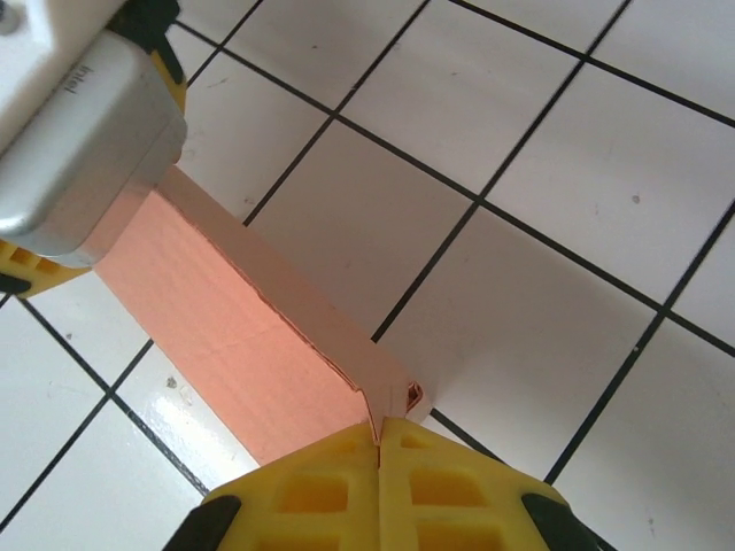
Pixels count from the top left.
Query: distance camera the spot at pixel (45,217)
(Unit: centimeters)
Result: 7.3 cm
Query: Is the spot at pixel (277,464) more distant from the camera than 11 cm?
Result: No
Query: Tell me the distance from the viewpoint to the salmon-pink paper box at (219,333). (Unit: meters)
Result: 0.119 m
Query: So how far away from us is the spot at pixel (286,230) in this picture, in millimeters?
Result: 251 mm
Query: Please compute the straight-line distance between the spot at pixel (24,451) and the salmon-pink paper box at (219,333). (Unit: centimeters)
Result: 21.1 cm
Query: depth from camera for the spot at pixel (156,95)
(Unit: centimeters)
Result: 8.3 cm
